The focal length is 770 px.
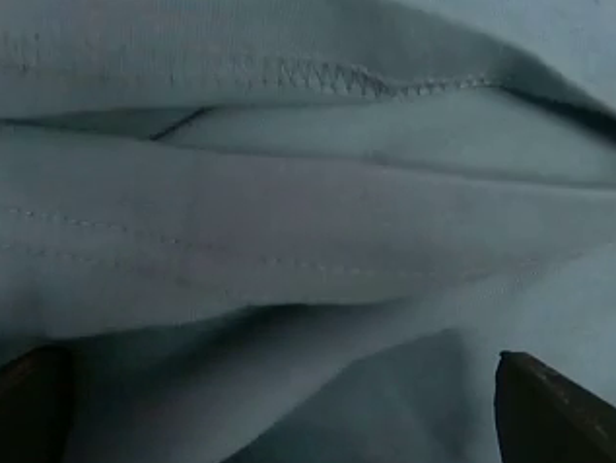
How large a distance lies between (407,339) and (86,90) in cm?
7.6

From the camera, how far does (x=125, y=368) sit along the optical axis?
141 millimetres

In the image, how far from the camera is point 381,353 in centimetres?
15.2

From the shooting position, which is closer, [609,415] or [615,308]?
[609,415]

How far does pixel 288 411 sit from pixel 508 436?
44 mm

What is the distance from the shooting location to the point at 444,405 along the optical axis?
15.6 centimetres

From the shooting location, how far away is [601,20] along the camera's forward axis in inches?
5.45

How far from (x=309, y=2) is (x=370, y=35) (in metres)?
0.012

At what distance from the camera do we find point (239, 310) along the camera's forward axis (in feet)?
0.460

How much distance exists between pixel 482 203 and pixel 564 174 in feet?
0.062

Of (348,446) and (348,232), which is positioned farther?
(348,446)

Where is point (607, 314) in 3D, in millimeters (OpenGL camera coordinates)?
(62, -17, -158)

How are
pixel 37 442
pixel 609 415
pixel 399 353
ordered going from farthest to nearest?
pixel 399 353 → pixel 37 442 → pixel 609 415

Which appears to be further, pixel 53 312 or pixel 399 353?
pixel 399 353

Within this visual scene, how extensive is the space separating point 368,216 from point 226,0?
0.142ft

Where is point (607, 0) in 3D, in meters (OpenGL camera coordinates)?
(0.053, 0.041, -0.138)

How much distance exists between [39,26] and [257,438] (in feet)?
0.289

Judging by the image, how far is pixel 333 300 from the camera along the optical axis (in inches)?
5.45

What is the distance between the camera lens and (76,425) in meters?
0.140

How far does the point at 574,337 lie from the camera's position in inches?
6.21

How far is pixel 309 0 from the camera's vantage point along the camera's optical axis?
0.398 feet

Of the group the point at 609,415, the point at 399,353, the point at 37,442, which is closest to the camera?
the point at 609,415

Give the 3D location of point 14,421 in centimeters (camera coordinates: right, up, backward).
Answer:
(-4.7, -3.1, -12.1)
